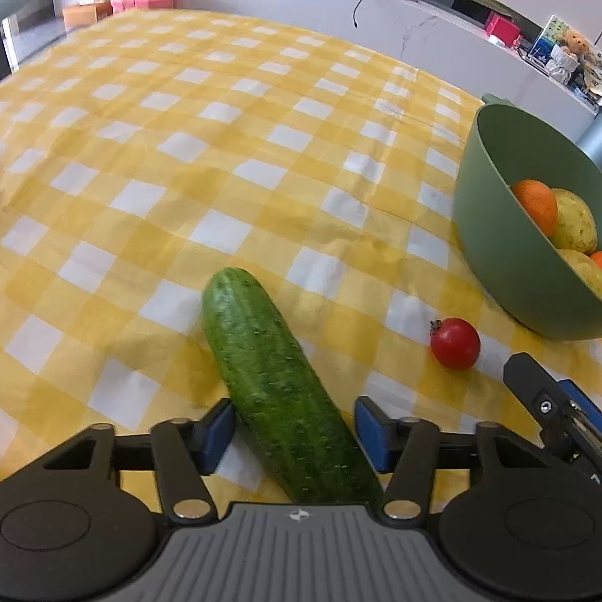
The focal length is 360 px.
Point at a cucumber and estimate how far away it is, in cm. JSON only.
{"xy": [295, 429], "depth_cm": 12.5}
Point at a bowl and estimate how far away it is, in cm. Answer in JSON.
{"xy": [508, 147], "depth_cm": 24.1}
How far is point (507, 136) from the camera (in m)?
0.231
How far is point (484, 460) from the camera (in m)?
0.072
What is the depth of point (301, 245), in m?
0.211
